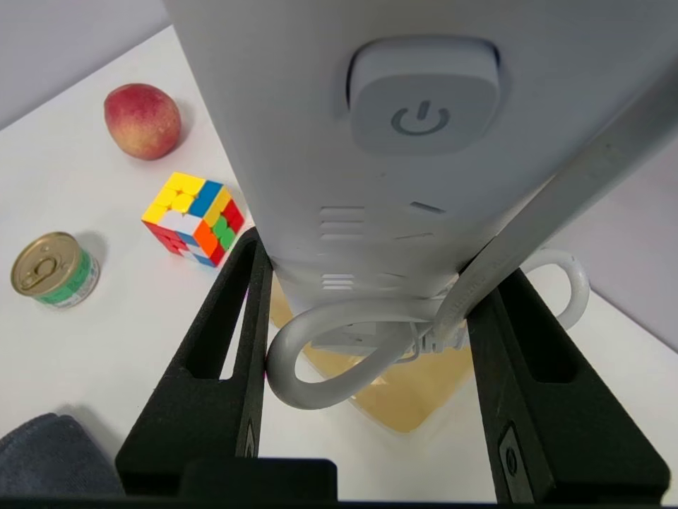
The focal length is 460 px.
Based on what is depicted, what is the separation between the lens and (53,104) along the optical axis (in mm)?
576

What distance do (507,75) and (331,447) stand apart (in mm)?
310

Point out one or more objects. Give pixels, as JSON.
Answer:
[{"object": "coiled white cord", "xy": [326, 353]}]

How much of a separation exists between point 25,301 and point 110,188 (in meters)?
0.142

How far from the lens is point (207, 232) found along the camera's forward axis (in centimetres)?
38.1

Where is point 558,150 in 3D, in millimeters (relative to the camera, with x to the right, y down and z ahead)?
(33, -16, 69)

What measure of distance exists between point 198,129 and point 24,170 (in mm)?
214

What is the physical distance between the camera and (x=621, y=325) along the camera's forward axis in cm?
32.2

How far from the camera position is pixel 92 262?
420 millimetres

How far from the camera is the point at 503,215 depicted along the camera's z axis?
3.44 inches

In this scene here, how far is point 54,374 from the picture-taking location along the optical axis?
382 mm

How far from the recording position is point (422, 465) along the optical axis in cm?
30.8

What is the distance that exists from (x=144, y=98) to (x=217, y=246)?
0.179 metres

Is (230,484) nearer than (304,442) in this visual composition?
Yes

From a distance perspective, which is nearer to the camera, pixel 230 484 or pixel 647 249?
pixel 230 484

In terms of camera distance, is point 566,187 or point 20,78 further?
point 20,78

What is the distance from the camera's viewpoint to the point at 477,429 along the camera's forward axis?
0.314 metres

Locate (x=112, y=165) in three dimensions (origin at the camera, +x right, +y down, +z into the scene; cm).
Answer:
(-25.3, -9.9, 50.2)
